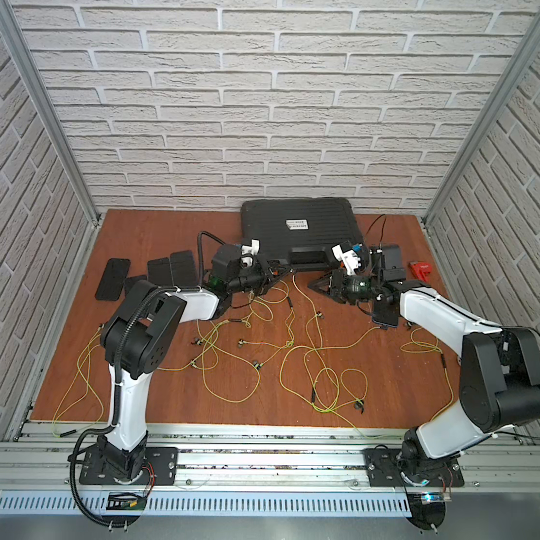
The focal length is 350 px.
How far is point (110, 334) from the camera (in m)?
0.546
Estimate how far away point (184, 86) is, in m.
0.920
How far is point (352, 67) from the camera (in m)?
0.883
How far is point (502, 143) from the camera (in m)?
0.932
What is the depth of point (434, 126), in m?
1.012
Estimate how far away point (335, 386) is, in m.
0.868
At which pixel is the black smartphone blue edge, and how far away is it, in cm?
(388, 308), 71.0 cm
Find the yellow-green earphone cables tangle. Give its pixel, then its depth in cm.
(284, 328), 96.8 cm
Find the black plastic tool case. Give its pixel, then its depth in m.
(293, 231), 1.105 m
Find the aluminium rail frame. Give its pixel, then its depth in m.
(243, 455), 0.787 m
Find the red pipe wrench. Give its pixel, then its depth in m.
(421, 269), 1.090 m
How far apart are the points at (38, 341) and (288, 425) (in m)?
0.694
